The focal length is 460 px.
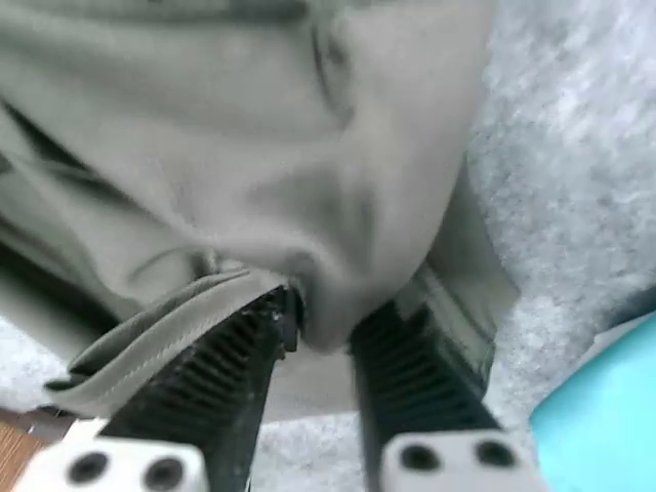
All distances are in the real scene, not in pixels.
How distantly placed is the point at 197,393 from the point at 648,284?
0.426 ft

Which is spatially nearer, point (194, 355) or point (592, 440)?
point (194, 355)

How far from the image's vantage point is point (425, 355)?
0.340 ft

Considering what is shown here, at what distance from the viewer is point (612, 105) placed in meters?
0.108

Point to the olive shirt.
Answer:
[309,174]

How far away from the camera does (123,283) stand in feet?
0.474

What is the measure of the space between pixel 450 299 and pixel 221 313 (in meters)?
0.073

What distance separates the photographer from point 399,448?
0.251ft

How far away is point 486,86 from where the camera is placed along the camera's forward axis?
0.110m

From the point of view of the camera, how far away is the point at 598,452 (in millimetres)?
122

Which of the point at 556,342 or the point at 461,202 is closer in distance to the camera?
the point at 461,202

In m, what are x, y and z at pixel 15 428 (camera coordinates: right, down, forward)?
(-0.168, 0.103, 0.254)

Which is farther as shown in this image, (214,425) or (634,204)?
(634,204)

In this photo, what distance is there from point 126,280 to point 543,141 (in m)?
0.124

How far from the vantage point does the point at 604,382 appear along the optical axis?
0.122 meters

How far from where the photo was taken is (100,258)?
13.7cm

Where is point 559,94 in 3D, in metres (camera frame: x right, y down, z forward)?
(0.055, -0.034, 0.108)

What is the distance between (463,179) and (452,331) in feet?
0.152
